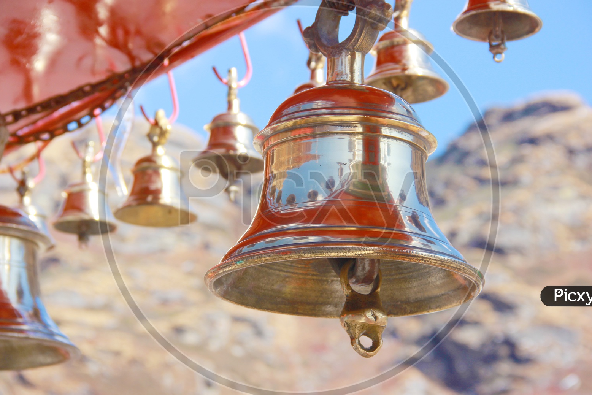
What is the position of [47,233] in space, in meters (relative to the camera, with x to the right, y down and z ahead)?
(-1.20, 0.18, 3.57)

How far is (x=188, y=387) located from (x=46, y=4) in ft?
71.2

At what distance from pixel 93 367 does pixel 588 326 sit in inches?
670

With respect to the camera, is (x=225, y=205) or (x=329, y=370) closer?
(x=329, y=370)

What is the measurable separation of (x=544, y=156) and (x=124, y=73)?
3450 cm

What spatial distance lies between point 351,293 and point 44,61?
2.41 m

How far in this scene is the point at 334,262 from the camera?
1785 millimetres

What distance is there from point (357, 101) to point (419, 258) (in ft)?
1.35

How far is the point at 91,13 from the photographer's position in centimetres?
306

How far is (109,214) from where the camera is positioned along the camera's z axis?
16.2 ft

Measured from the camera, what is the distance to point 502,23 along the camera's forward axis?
265 cm

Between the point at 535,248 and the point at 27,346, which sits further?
the point at 535,248

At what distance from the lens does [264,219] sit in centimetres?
171

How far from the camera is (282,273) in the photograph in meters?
1.93

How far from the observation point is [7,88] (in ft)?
12.2

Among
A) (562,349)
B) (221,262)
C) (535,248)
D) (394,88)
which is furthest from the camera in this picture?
(535,248)

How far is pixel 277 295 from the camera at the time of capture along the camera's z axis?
1915 millimetres

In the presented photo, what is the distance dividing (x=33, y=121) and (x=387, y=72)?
7.34ft

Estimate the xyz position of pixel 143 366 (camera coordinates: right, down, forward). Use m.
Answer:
(-4.92, 5.46, 23.90)

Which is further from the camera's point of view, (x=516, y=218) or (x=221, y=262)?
(x=516, y=218)

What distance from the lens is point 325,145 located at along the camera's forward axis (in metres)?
1.71

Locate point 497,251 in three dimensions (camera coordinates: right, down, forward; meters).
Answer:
(8.27, 2.22, 30.32)

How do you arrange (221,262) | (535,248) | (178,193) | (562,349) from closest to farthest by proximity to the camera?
(221,262)
(178,193)
(562,349)
(535,248)
